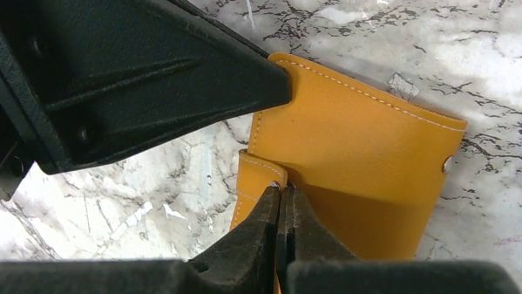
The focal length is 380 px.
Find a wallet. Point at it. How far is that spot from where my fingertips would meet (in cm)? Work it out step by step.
Where the fingertips would meet: pixel (285, 195), depth ≈ 14.9 cm
Wallet: pixel (349, 143), depth ≈ 14.0 cm
Forward = object depth − fingertip depth = 14.0 − 14.9 = -0.9 cm
Right of the fingertips ≈ 2.4 cm
Down from the fingertips ≈ -2.0 cm
Distance = √(forward² + right² + down²) = √((-0.9)² + 2.4² + (-2.0)²) = 3.3 cm
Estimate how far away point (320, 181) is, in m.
0.149
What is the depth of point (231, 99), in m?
0.139
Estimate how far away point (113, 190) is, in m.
0.256
